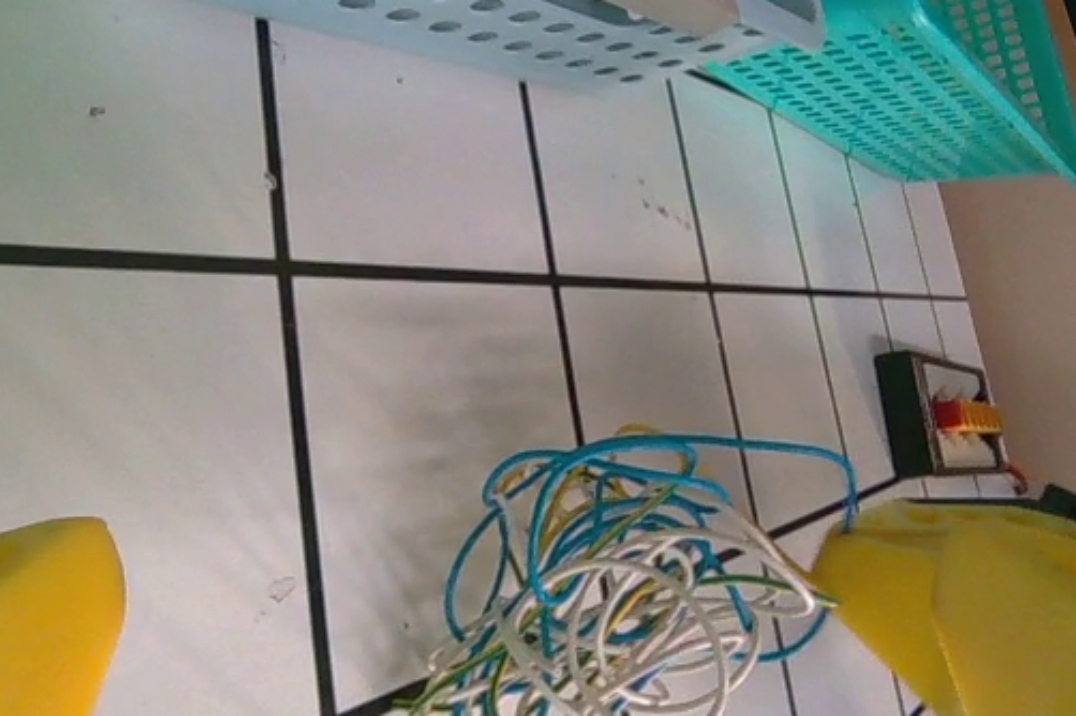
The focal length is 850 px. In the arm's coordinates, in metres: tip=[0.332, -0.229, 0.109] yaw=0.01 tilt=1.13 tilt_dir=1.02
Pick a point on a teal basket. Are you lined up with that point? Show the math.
Teal basket: pixel (933, 82)
Spot straight below the gripper: (119, 584)
Gap right in the image ≈ 0.276 m
Gap up in the image ≈ 0.209 m
Image right, in the arm's axes = (cos(yaw), sin(yaw)) = (cos(0.01), sin(0.01)) = (1.000, 0.010)
Image up, in the arm's axes = (-sin(yaw), cos(yaw)) = (-0.010, 1.000)
Move = gap right * image right + gap up * image up = 0.276 * (1.000, 0.010) + 0.209 * (-0.010, 1.000) = (0.274, 0.212) m
Goal = tip + move = (0.332, -0.229) + (0.274, 0.212) = (0.606, -0.017) m
Distance to move = sqrt(0.274^2 + 0.212^2) = 0.346 m
Lined up (within 0.02 m)? 0.346 >= 0.02, so no
